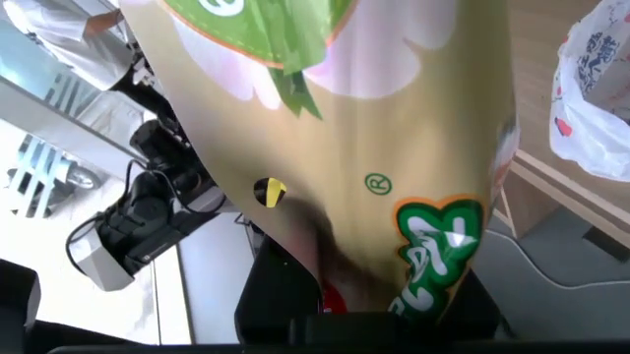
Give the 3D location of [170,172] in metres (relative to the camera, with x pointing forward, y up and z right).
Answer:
(0.520, 0.005, -0.229)

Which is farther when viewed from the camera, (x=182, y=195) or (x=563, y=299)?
(x=563, y=299)

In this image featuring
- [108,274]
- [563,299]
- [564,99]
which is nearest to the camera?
[564,99]

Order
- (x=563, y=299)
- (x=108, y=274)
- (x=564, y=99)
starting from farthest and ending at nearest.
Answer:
1. (x=563, y=299)
2. (x=108, y=274)
3. (x=564, y=99)

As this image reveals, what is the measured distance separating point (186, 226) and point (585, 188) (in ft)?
2.070

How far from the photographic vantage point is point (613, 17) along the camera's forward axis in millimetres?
410

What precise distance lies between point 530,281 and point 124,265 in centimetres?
112.4

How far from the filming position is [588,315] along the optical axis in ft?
2.862

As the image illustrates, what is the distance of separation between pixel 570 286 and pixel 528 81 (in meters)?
0.702

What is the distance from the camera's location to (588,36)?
0.412m

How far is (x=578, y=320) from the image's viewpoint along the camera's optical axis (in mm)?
880

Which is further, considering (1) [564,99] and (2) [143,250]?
(2) [143,250]

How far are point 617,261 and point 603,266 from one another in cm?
3.6

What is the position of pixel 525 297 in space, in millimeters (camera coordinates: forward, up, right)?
(980, -381, 670)

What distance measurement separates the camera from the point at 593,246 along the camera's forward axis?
93.5cm

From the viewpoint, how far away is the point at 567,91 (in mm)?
391

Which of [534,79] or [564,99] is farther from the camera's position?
[534,79]

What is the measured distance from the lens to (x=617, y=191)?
419 mm

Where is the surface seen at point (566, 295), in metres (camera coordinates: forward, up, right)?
(0.921, -0.353, 0.753)

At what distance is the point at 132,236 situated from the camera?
1.797 ft

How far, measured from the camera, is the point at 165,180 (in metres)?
0.521

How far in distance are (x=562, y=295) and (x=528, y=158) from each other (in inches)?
26.50

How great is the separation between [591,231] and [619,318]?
0.801ft
